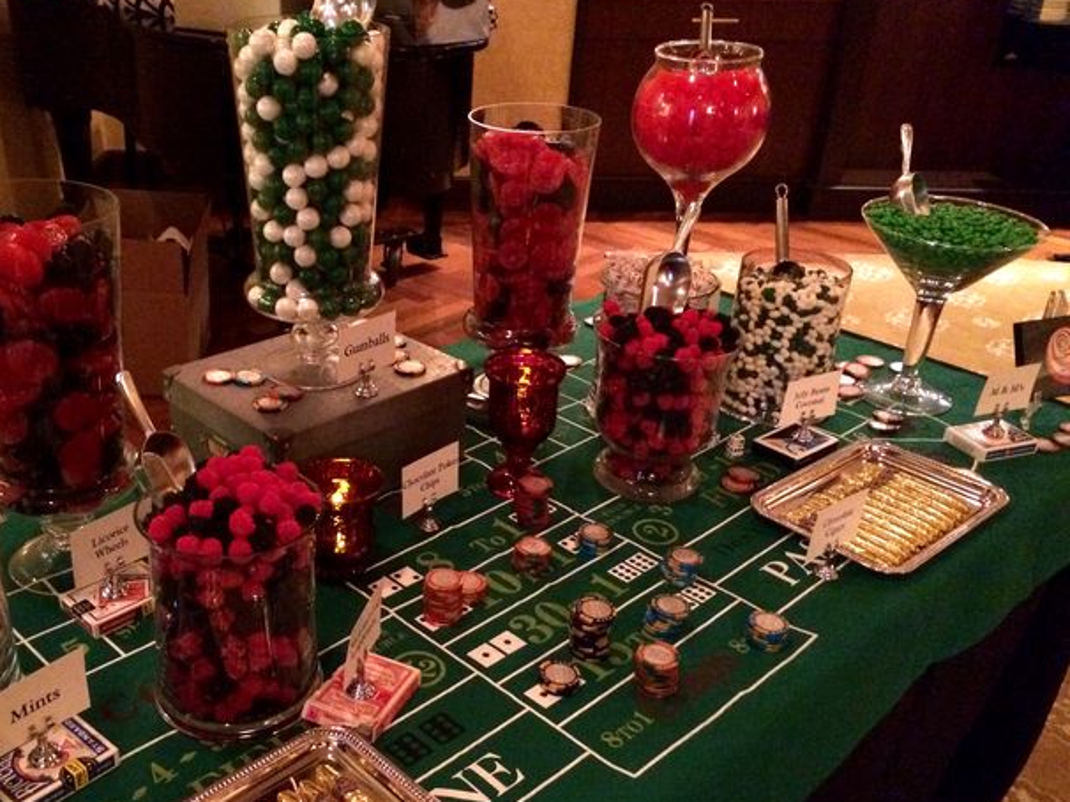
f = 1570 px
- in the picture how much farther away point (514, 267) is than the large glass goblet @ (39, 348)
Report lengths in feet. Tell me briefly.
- Depth difference is 1.1 ft.
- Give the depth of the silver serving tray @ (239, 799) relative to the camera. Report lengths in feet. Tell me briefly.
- I'd say 3.6 ft.
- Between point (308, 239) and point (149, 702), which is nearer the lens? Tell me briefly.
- The closer one is point (149, 702).
